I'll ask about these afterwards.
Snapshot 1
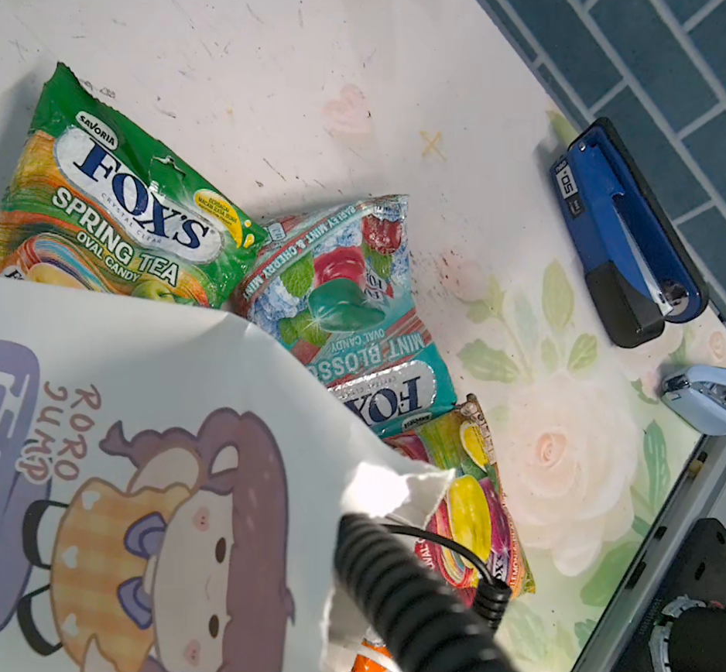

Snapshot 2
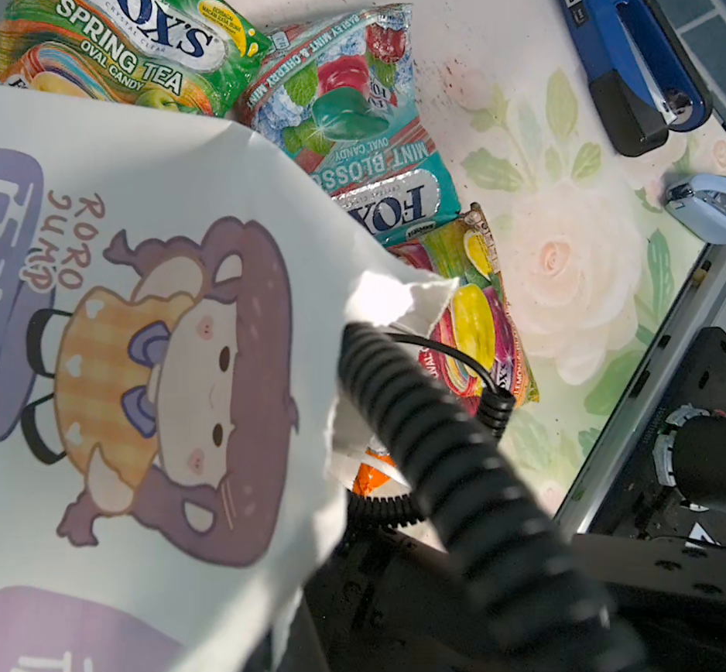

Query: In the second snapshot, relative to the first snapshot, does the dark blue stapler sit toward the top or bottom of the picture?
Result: top
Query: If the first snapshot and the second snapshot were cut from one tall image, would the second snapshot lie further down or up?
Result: down
